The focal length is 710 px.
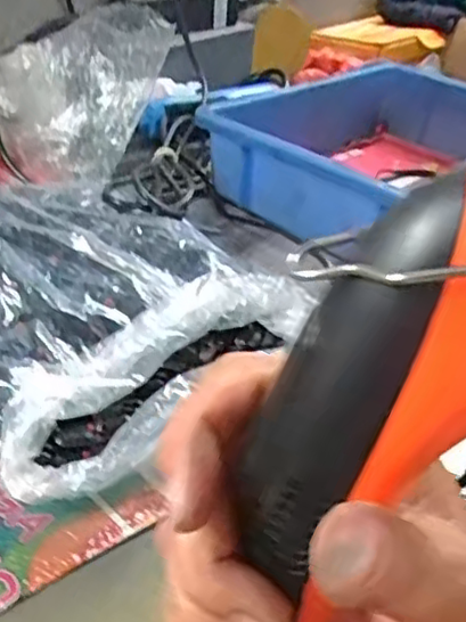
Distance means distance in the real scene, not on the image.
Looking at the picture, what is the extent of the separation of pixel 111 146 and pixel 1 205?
0.155 meters

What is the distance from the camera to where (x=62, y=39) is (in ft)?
2.221

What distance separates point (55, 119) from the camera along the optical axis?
679 millimetres

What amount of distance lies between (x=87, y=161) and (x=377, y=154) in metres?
0.341

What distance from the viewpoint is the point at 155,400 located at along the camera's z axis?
15.86 inches

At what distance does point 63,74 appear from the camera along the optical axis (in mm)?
670

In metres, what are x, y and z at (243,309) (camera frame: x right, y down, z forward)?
(0.006, 0.002, 0.482)

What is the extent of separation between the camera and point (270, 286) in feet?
1.580

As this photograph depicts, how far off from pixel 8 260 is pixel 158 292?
99 mm

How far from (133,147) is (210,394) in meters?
0.607

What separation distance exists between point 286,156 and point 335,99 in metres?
0.264

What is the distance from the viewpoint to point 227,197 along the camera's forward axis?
708 mm

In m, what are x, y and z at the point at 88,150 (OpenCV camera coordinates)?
(-0.132, -0.139, 0.673)

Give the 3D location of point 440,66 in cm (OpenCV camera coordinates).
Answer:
(27.9, -32.1, 107.0)

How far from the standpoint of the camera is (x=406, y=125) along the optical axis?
0.862 m

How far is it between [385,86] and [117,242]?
1.453 feet

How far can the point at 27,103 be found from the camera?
0.693 m

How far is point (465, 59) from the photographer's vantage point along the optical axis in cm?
106.6
